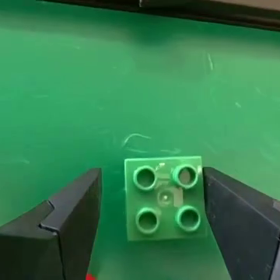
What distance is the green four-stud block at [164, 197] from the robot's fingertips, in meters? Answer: 0.007 m
